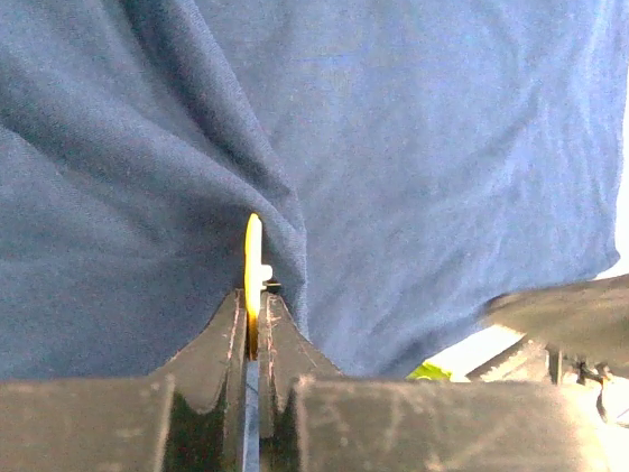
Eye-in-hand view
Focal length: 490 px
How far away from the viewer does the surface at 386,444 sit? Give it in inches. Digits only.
1.3
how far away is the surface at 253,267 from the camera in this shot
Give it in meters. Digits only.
0.131
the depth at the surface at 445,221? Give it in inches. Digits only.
11.8
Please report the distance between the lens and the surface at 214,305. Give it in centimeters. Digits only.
18.0
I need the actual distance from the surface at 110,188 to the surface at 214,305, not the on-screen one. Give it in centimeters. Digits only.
5.7
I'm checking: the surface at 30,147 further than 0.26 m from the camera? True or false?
False.
